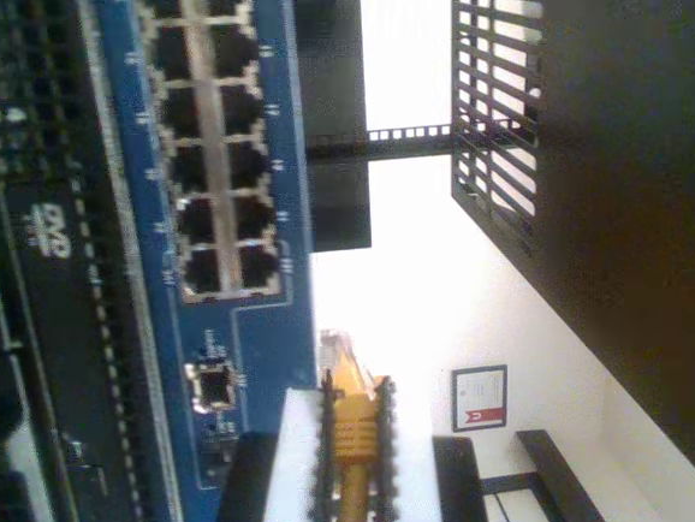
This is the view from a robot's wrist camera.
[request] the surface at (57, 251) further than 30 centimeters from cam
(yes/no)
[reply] no
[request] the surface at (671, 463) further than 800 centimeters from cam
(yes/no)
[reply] no
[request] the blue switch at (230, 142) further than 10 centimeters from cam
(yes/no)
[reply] yes
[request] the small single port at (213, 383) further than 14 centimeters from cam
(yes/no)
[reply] yes
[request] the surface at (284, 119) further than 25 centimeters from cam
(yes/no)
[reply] no
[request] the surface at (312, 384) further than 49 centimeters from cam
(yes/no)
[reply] no
